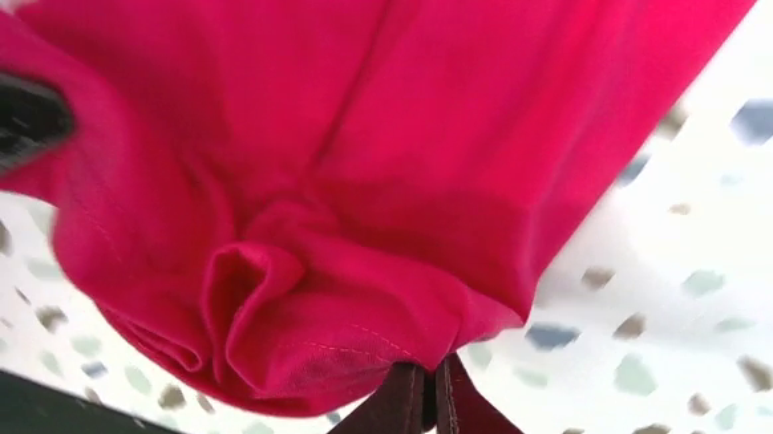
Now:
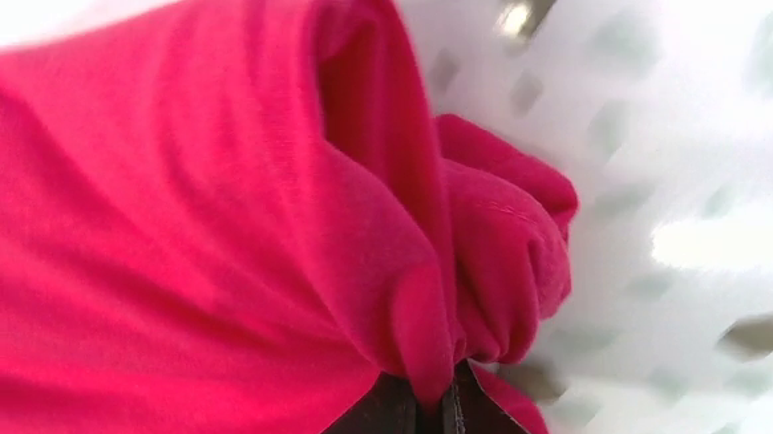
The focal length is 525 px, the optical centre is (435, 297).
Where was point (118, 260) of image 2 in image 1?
out of view
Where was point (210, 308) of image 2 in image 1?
out of view
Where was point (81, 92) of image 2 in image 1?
out of view
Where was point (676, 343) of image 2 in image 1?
out of view
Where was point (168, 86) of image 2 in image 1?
out of view
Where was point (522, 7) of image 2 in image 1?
out of view
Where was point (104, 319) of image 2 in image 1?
out of view
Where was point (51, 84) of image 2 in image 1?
out of view
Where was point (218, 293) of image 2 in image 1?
out of view
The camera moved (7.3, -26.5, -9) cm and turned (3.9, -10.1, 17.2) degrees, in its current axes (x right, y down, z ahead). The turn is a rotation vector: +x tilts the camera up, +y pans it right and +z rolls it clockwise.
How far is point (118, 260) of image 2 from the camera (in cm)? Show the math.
Same point in image 1: out of view, so can't triangulate
Depth ≈ 14.3 cm
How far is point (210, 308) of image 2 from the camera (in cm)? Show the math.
Same point in image 1: out of view, so can't triangulate
Depth ≈ 14.0 cm
